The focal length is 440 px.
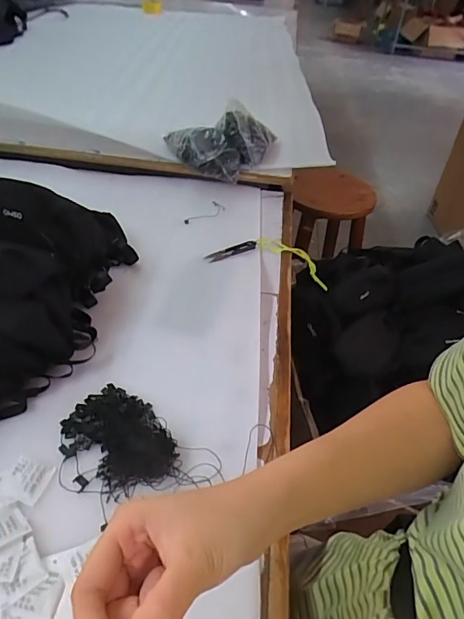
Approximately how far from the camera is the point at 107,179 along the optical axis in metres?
0.899

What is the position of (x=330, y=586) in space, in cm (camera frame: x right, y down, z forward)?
(8.7, 24.4, 38.8)

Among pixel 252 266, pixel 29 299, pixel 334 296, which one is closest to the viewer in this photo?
pixel 29 299

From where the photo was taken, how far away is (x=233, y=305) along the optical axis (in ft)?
2.057

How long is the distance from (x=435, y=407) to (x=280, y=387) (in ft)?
0.674

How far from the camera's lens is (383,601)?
331 millimetres

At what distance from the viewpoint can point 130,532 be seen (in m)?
0.231

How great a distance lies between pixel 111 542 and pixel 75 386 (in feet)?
0.990

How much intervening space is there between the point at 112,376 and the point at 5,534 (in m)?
0.189

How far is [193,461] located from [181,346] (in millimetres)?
166

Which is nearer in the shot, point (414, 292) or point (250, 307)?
point (250, 307)

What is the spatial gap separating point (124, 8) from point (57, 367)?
6.111ft

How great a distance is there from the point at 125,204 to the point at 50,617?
2.444ft

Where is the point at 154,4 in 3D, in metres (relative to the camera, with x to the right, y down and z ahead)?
(-0.352, -1.381, 1.998)

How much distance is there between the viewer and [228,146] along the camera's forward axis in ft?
2.817

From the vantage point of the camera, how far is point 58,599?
1.139 ft

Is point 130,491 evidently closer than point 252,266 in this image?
Yes

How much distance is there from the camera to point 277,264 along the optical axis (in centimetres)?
73.0

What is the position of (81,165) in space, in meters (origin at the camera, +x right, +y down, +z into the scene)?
(-0.304, -0.292, 0.895)

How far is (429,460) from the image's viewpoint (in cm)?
34.0

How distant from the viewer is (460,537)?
0.863ft

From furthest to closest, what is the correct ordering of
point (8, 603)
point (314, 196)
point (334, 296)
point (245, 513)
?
point (314, 196) → point (334, 296) → point (8, 603) → point (245, 513)
